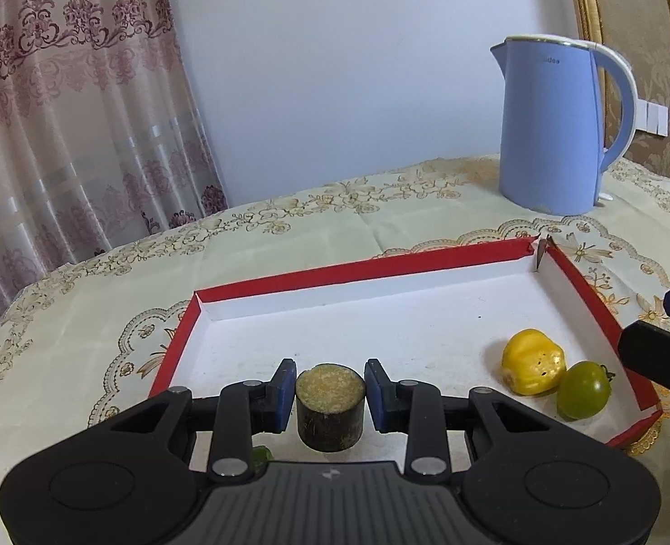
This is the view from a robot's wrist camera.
The point at (365, 85) lies at roughly 92.9 cm from the camera.
Straight-line distance, the yellow fruit at (532, 361) to the green tomato at (583, 396): 4.2 cm.
Of the blue electric kettle at (555, 129) and the yellow fruit at (532, 361), the lower depth value goes to the yellow fruit.
From the camera's viewpoint, the farther of the green tomato at (583, 396) and the red-rimmed white tray at (359, 274) is the red-rimmed white tray.
Seen from the camera, the point at (65, 170) lies at a depth of 63.4 cm.
